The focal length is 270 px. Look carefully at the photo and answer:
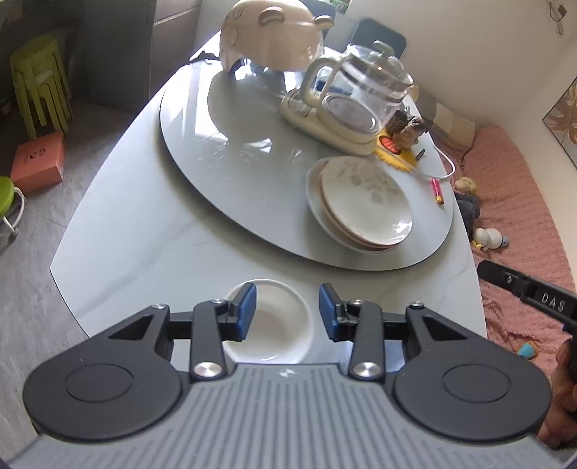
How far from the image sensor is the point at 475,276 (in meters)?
0.578

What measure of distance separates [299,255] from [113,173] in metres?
0.347

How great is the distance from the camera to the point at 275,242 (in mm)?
413

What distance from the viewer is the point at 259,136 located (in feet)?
1.719

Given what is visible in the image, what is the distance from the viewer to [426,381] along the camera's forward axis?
5.2 cm

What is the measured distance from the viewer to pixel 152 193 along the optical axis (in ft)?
1.321

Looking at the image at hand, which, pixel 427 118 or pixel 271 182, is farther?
pixel 427 118

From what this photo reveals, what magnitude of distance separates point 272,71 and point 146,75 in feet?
3.207

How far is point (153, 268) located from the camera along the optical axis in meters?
0.344

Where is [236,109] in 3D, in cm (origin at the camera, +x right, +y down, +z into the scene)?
(-11.2, -26.0, 54.8)

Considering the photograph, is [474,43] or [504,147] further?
[504,147]

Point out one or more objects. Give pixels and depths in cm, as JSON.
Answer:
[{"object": "turntable", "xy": [223, 144], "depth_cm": 48.3}, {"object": "bowl", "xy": [268, 321], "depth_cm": 35.9}]

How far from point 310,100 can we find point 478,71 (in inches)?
70.36

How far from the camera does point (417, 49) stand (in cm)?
139.0

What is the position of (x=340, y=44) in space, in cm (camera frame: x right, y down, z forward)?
(33.0, -118.8, 144.3)

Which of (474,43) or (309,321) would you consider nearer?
(309,321)

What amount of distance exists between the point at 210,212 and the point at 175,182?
0.280 feet

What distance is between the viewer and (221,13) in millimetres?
1295
